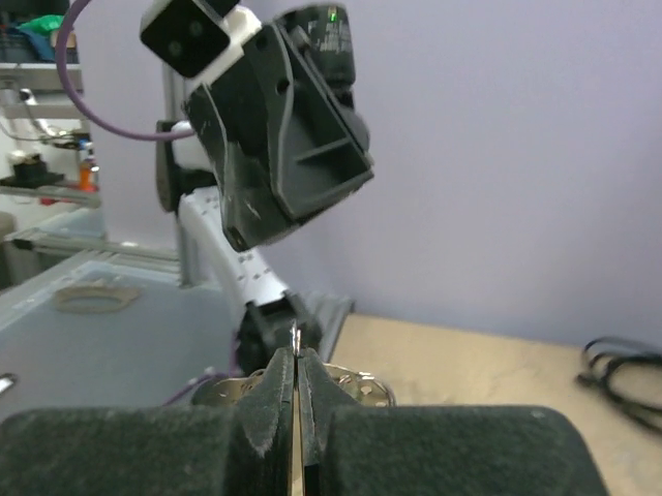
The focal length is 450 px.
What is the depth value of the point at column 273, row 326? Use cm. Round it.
47cm
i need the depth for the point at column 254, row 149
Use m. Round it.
0.25m
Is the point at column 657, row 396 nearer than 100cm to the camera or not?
Yes
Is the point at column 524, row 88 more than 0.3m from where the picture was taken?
Yes
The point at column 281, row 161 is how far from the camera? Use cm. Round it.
19cm
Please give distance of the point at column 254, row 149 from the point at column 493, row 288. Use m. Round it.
0.59m
